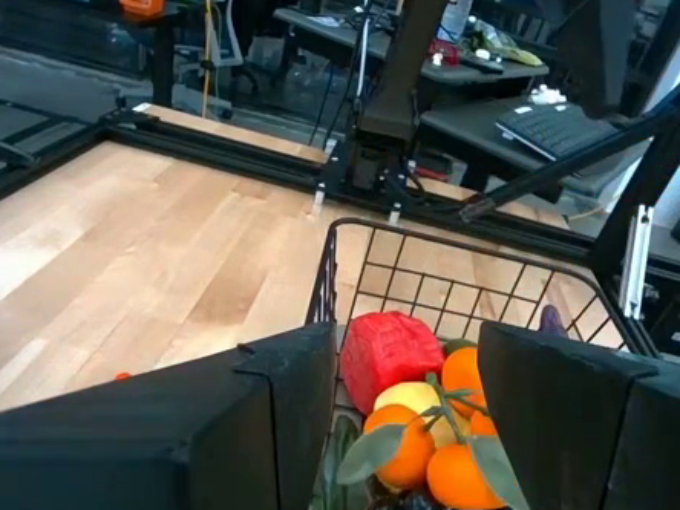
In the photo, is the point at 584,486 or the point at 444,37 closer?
the point at 584,486

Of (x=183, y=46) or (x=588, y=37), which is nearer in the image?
(x=588, y=37)

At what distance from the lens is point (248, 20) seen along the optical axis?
3472 mm

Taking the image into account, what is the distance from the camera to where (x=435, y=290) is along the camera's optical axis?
1.905 ft

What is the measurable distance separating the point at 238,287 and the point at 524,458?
0.449 m

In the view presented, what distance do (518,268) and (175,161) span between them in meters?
0.510

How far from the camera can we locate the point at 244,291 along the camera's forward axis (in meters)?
0.504

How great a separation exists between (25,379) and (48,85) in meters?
3.865

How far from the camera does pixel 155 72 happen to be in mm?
2422

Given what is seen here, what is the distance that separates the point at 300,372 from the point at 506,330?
4.2cm

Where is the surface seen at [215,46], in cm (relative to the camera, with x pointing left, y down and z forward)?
(77.6, -130.1, 315.2)

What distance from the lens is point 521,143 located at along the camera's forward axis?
95.5cm

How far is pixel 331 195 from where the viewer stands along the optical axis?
713mm

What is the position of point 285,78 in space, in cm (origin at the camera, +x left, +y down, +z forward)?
(37.8, -123.7, 352.4)

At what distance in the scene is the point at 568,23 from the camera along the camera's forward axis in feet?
0.540

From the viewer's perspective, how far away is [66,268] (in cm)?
47.8

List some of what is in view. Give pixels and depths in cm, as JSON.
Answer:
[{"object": "red pepper", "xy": [392, 357], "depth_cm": 35.6}]
